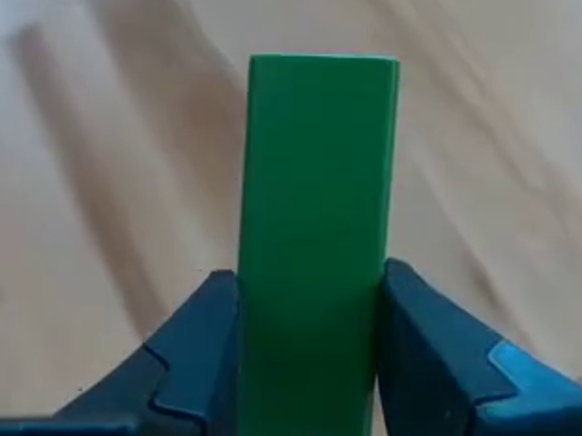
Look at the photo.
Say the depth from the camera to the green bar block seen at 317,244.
Approximately 10.2 cm.
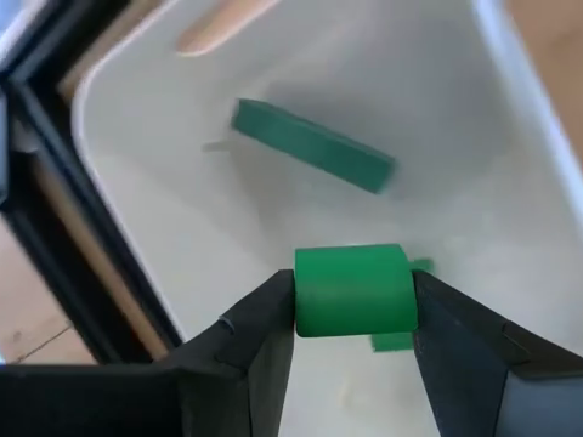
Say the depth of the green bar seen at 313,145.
Approximately 17.1 cm.
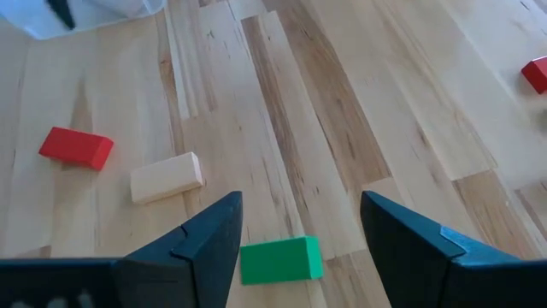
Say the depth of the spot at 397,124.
Approximately 26.1 cm.
